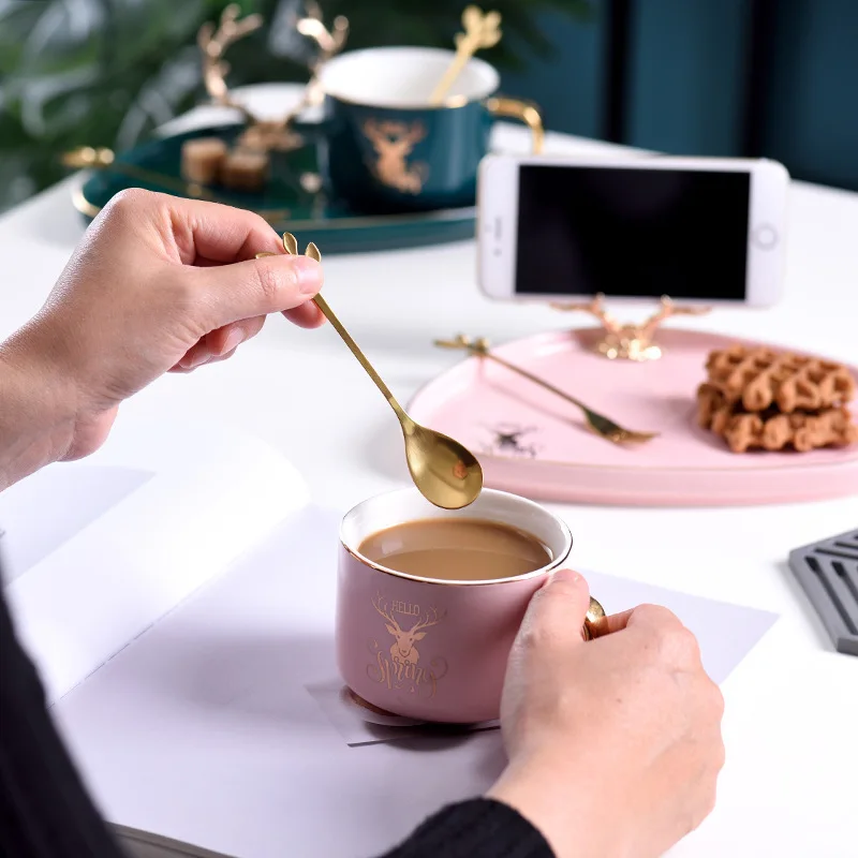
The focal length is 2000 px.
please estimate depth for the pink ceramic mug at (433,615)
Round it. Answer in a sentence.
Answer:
The depth is 26 inches.
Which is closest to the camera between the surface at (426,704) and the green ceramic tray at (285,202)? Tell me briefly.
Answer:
Looks like the surface at (426,704).
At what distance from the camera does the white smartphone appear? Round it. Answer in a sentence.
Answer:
I'd say 36 inches.
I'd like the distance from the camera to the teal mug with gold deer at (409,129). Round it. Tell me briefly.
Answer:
41 inches.
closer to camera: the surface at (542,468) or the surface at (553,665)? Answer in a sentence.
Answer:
The surface at (553,665) sits closer.
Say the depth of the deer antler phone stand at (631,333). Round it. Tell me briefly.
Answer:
36 inches, roughly.
